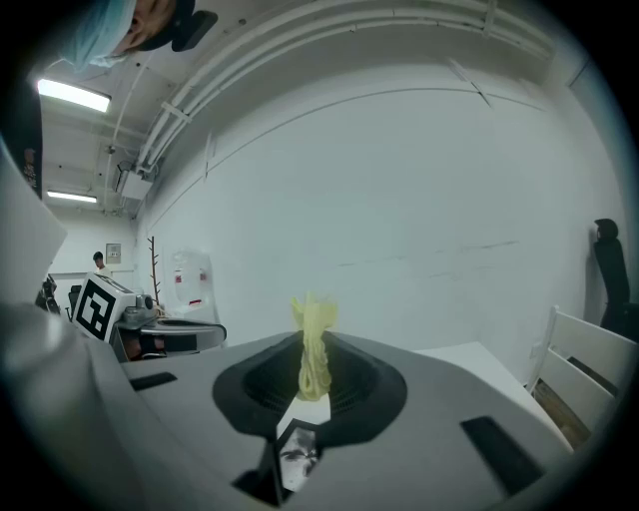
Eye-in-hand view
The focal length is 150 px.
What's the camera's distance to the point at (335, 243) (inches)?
29.9
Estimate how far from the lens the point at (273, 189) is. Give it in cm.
91.0
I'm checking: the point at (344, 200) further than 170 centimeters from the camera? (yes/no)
no
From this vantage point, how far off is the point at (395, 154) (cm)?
65.3
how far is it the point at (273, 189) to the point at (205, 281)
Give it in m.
0.973
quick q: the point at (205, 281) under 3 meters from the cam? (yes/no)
yes
